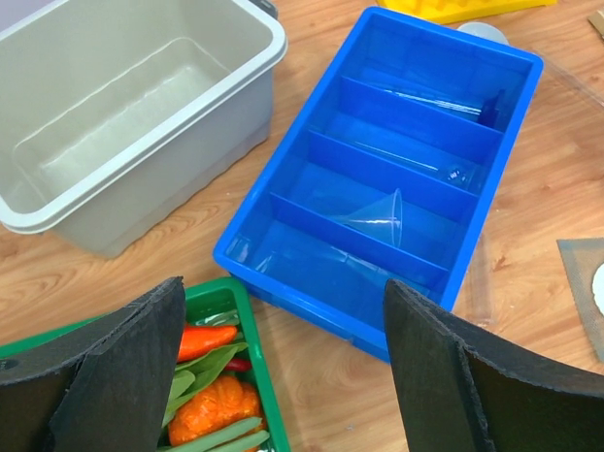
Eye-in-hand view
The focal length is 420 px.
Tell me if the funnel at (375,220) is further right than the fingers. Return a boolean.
True

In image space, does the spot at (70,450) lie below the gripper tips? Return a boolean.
True

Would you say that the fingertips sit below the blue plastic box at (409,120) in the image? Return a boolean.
True

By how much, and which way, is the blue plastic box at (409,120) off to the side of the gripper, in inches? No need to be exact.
5 inches right

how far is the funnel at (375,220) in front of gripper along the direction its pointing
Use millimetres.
191 millimetres

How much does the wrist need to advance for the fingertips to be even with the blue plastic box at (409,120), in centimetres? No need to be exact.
31 centimetres

